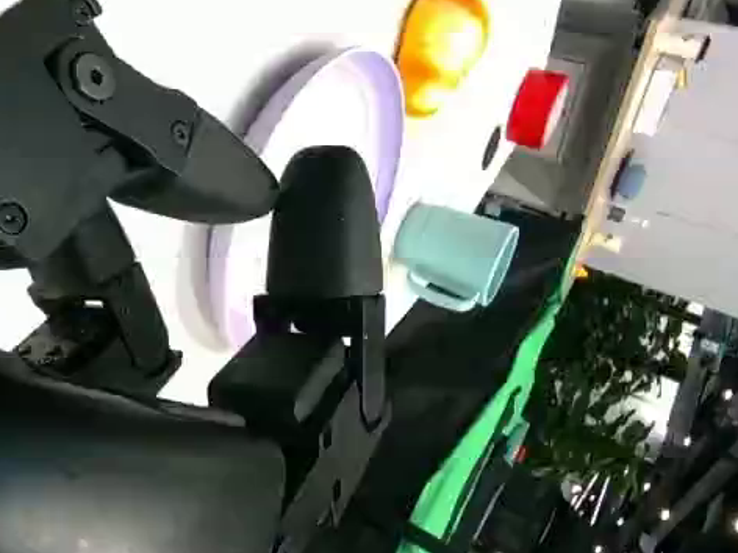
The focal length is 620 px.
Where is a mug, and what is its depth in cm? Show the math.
Location: (460, 253)
Edge pixels: (393, 244), (505, 273)
Apparent size = √((505 - 393)² + (273 - 244)²) = 116 px
Real size ≈ 10.7 cm
Distance from the camera = focal length · real size / apparent size = 620 · 10.7 / 116 = 57.2 cm
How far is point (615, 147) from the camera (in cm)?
172.2
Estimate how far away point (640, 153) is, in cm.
196.2
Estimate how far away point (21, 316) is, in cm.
23.4
